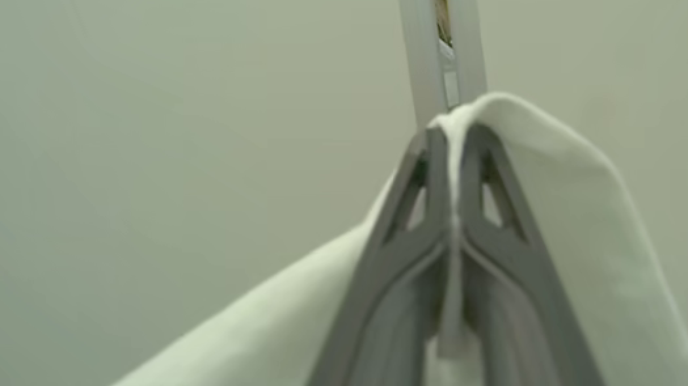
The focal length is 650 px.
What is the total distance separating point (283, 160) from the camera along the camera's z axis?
762mm

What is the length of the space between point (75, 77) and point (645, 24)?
65.7cm

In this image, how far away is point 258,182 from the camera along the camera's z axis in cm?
77.7

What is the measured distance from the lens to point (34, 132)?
84.0cm

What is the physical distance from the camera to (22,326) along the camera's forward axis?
0.91 m

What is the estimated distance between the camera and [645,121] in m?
0.64

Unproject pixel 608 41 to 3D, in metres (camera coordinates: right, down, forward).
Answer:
(0.272, -0.154, 0.627)

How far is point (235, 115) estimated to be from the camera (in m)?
0.77

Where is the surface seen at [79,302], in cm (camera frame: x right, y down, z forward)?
(-32.6, 13.3, 88.0)

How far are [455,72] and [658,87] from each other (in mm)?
213

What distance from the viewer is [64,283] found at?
0.88 m

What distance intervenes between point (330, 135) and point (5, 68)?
41.6cm

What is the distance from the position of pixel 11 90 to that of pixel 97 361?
0.35 metres

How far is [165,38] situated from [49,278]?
345mm

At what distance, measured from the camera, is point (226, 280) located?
818 millimetres

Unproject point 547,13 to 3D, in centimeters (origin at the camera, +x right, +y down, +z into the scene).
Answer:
(21.1, -18.6, 63.9)

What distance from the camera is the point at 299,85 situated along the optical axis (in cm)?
73.5
